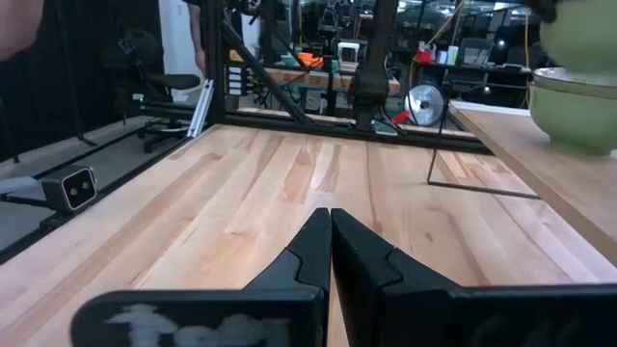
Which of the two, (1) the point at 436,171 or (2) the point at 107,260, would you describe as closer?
(2) the point at 107,260

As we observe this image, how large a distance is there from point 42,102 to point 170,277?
2794 millimetres

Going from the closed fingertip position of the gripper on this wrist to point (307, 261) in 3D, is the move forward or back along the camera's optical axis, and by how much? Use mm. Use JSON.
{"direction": "back", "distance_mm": 41}

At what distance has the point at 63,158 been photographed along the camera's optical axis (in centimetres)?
233.7

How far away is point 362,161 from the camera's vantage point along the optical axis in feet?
2.074

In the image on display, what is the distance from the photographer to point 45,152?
2.391m

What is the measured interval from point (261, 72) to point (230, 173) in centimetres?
30.4

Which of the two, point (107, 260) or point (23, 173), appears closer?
point (107, 260)

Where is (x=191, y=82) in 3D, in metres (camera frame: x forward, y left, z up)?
(2.667, 0.992, 0.783)

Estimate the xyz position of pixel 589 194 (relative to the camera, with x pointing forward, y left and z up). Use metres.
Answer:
(0.219, -0.199, -0.014)

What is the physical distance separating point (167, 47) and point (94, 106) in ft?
2.791

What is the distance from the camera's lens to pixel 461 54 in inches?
131.43

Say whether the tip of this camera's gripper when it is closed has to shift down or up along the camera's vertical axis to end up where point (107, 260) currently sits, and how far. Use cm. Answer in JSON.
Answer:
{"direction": "down", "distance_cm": 7.2}

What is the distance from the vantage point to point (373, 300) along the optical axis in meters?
0.062

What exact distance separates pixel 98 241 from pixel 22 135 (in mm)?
2636

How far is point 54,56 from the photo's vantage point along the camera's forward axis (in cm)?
233.1

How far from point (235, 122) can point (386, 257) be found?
760 mm

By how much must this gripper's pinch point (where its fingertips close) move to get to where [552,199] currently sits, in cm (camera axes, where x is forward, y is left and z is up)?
(10.9, -16.2, 0.1)

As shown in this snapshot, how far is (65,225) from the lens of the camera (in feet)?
1.218

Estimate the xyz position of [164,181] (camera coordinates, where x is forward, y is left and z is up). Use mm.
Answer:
(492, 226, -12)

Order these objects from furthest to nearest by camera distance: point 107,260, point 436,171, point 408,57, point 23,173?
point 408,57 → point 23,173 → point 436,171 → point 107,260

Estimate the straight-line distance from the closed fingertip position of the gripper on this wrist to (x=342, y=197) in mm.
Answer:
386

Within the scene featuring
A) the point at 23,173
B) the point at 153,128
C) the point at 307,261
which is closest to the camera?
the point at 307,261

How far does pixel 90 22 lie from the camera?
99.72 inches

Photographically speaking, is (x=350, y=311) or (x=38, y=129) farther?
(x=38, y=129)

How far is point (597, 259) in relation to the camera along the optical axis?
0.391m

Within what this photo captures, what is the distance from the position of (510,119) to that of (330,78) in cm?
132.3
